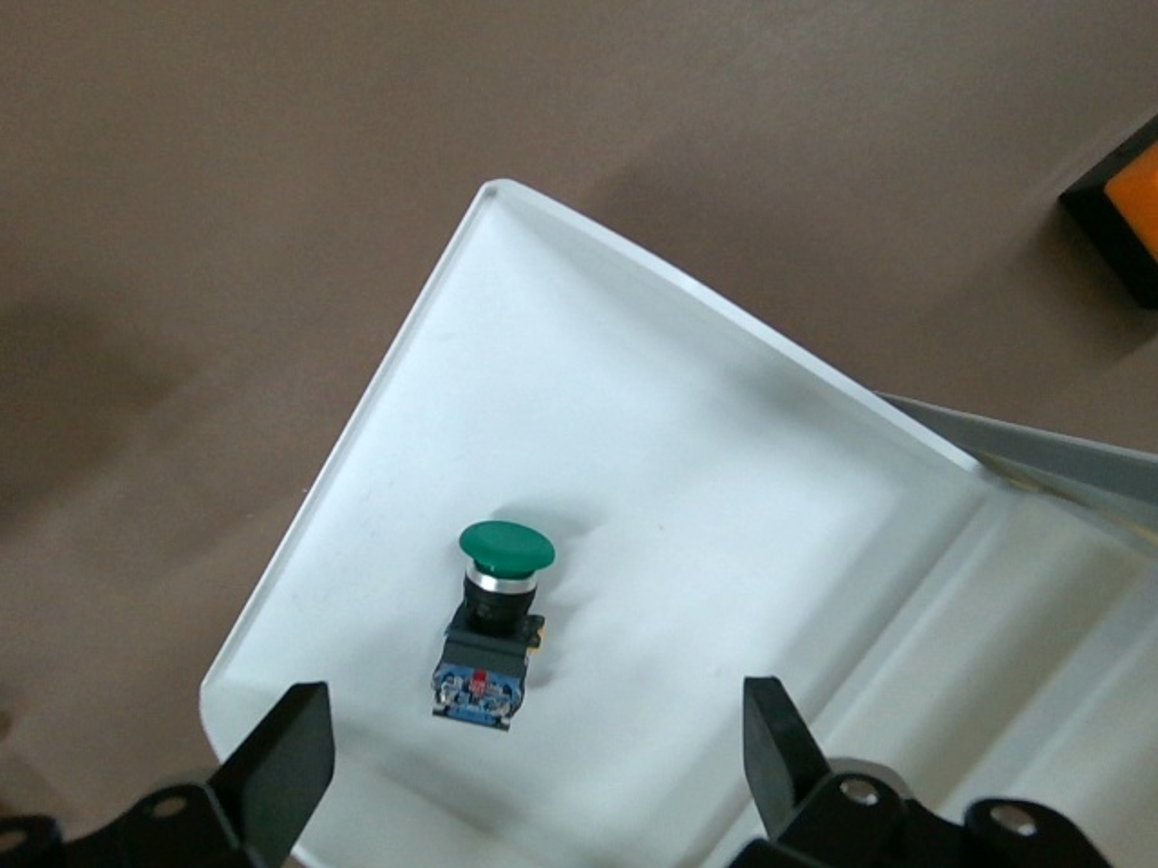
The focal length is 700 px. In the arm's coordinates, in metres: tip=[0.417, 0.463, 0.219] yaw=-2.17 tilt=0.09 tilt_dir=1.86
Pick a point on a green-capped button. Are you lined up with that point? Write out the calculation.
Green-capped button: at (503, 550)
Spot straight below the gripper: (573, 515)
Gap right in the image ~ -0.026 m
Gap up in the image ~ -0.006 m
Image right, in the arm's axes = (cos(yaw), sin(yaw)) = (cos(-2.17), sin(-2.17)) = (-0.564, -0.826)
Image up, in the arm's axes = (-sin(yaw), cos(yaw)) = (0.826, -0.564)
Move = gap right * image right + gap up * image up = -0.026 * (-0.564, -0.826) + (-0.006) * (0.826, -0.564) = (0.010, 0.025) m
Target = tip + move = (0.417, 0.463) + (0.010, 0.025) = (0.427, 0.488) m
Distance to move = sqrt(0.010**2 + 0.025**2) = 0.027 m
Lined up (within 0.02 m)? 0.027 >= 0.02, so no
